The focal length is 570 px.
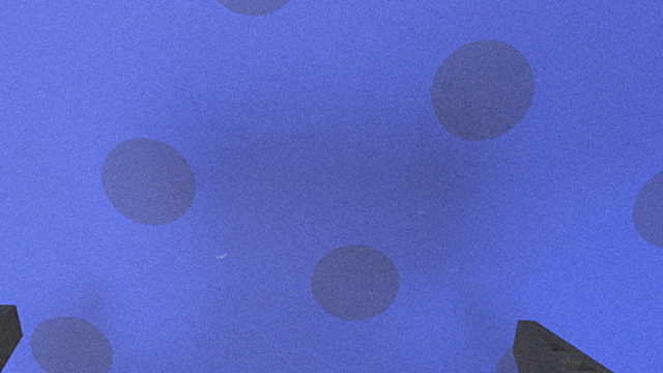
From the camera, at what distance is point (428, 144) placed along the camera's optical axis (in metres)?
0.115

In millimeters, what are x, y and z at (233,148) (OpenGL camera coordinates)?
(-20, 8, -116)

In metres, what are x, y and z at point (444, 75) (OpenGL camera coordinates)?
(0.022, 0.022, -0.110)

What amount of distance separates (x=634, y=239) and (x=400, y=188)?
2.06 inches

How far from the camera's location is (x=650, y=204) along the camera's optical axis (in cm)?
11.9

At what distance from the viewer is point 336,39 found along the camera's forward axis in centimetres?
10.8

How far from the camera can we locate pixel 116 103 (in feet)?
0.371

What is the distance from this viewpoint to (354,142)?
115 mm

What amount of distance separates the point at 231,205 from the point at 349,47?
0.042 meters

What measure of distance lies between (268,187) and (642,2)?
0.261 feet

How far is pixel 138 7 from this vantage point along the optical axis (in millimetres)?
106

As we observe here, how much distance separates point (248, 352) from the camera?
13.6 centimetres

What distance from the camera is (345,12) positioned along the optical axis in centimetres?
10.6

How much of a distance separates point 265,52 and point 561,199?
68mm

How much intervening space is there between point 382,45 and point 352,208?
0.114 feet

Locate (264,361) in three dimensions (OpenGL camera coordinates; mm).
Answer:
(-16, -42, -137)

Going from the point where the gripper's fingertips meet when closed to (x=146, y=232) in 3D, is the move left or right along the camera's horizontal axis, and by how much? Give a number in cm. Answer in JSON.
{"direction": "left", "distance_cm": 3.0}

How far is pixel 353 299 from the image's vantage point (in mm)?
130

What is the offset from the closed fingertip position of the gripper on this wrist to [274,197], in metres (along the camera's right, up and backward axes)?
(-0.002, 0.021, -0.029)

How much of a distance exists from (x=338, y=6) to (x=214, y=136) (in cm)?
3.6

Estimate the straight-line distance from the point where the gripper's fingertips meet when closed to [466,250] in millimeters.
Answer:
52
